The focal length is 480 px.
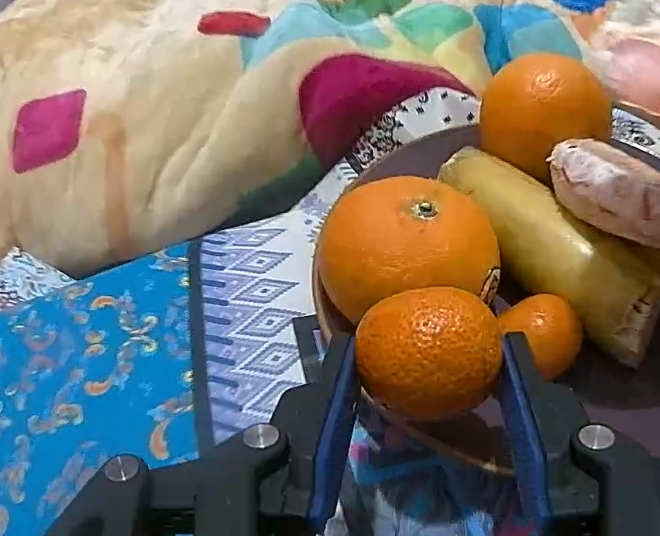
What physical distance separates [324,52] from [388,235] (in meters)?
0.27

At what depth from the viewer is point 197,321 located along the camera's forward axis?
20.4 cm

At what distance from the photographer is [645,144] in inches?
9.21

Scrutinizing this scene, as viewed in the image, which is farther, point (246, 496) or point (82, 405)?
point (82, 405)

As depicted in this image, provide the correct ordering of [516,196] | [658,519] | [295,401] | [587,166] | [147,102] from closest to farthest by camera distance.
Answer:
[658,519] < [295,401] < [587,166] < [516,196] < [147,102]

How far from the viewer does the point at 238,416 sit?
172 millimetres

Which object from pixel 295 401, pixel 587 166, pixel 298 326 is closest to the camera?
pixel 295 401

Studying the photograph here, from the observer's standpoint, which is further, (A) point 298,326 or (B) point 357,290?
(A) point 298,326

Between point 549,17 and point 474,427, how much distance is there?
49.8 centimetres

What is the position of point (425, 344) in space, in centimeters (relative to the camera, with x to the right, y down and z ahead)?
(2.1, 1.7, 10.2)

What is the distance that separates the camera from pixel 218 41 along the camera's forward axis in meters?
0.44

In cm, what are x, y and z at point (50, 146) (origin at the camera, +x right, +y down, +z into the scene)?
(-27.6, -10.6, 39.2)

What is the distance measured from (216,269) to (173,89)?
0.854 ft

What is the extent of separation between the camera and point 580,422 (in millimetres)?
78

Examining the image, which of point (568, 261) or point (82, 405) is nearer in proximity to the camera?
point (568, 261)

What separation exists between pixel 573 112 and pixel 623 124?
12.2cm

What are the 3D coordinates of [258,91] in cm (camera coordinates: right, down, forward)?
(-6.2, -13.9, 36.3)

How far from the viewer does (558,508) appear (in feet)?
0.21

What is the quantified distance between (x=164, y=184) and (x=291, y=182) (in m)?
0.11

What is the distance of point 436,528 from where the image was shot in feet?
0.44

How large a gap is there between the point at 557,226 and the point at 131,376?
182 mm

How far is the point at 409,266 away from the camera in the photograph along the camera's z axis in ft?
0.48

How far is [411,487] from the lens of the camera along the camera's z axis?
0.14m
